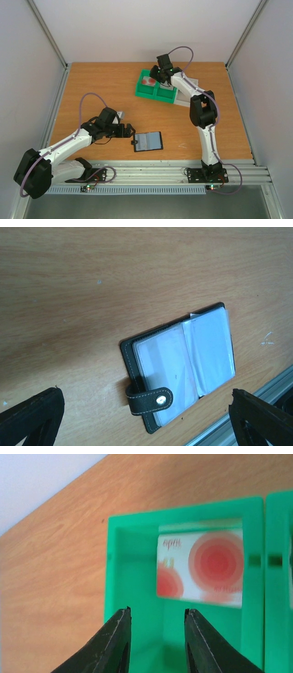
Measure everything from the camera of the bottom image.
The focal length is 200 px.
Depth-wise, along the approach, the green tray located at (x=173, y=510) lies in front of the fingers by 0.062m.
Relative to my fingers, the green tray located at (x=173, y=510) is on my right.
